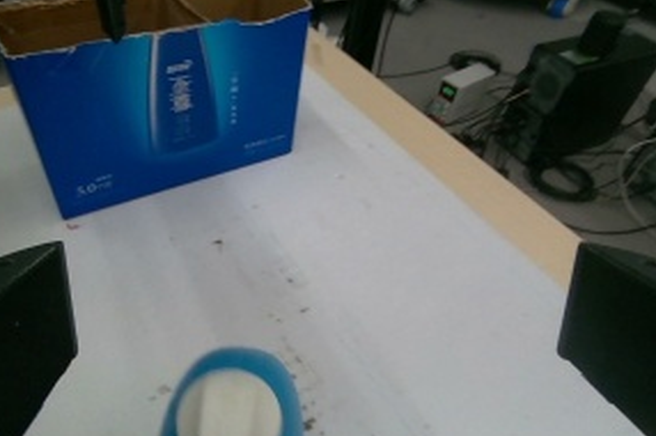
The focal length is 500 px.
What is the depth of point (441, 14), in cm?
234.1
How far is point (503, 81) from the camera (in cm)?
188.5
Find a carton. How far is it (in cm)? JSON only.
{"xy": [152, 99], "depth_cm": 42.0}
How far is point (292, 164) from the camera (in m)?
0.535
